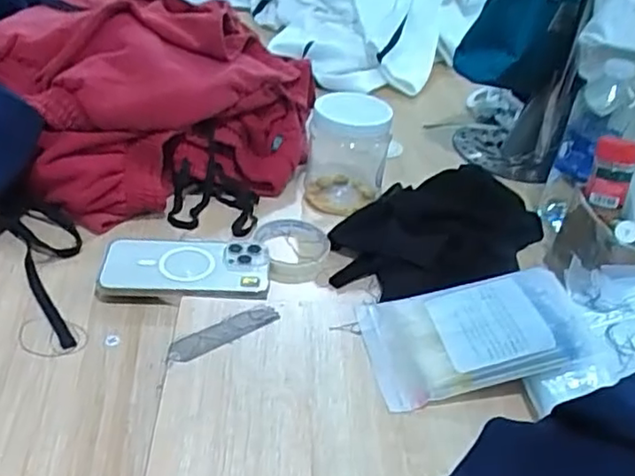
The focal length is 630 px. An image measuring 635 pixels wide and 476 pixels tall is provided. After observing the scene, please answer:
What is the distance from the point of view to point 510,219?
72.5 centimetres

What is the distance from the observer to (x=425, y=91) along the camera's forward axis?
1.077m

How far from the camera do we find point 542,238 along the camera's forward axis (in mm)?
751

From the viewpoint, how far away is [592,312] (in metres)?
0.529

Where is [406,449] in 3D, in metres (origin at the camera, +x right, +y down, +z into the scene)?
(0.063, 0.151, 0.453)

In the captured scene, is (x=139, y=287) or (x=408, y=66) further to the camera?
(x=408, y=66)

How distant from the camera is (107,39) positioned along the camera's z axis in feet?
2.294

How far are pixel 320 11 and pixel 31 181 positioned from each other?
2.331ft

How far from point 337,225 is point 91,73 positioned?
32.3 centimetres

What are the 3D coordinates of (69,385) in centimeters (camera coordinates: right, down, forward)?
(-20.6, 12.3, 52.5)

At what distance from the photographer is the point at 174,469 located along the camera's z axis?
42.5cm

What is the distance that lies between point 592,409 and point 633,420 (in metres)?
0.023

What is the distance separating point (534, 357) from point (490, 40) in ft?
1.572

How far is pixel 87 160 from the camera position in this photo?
2.221 feet

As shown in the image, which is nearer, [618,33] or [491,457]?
[491,457]

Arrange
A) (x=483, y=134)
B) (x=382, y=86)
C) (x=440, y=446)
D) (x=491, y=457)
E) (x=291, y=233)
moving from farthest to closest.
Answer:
(x=382, y=86) → (x=483, y=134) → (x=291, y=233) → (x=440, y=446) → (x=491, y=457)

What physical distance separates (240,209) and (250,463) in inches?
14.77

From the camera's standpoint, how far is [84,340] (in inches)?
22.34

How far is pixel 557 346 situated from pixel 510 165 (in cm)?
47.2

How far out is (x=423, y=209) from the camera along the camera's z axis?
714 millimetres

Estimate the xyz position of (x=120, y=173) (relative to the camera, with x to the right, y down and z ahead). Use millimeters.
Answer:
(-213, -69, 682)

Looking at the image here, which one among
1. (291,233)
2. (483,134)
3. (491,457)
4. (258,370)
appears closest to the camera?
(491,457)

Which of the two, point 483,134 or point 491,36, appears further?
point 483,134
